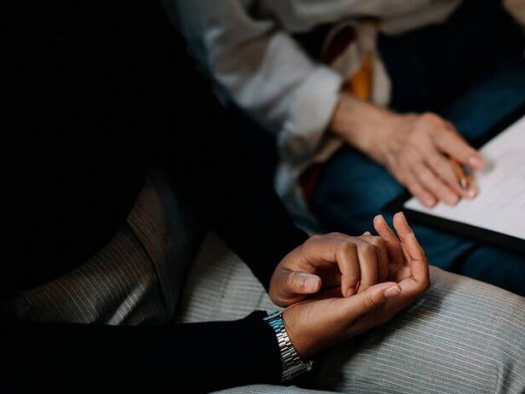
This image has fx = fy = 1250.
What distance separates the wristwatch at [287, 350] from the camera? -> 955 mm.
